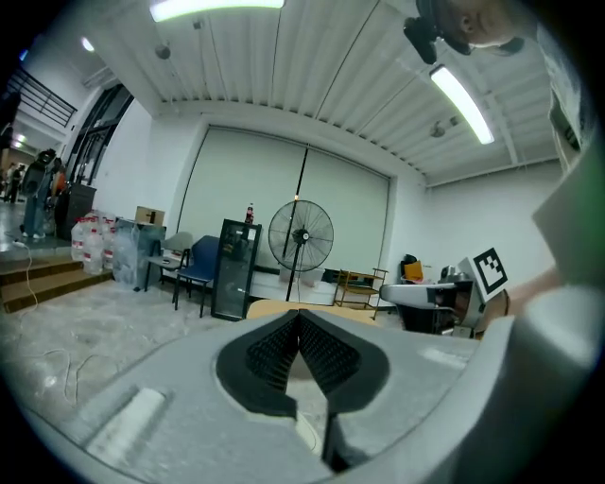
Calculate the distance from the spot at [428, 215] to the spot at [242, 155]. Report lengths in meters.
3.9 m

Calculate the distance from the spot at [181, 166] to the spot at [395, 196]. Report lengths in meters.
3.6 m

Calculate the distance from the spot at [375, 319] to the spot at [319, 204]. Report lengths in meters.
2.1 m

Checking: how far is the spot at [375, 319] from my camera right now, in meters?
2.0 m

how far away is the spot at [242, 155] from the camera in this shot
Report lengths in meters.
2.0 m

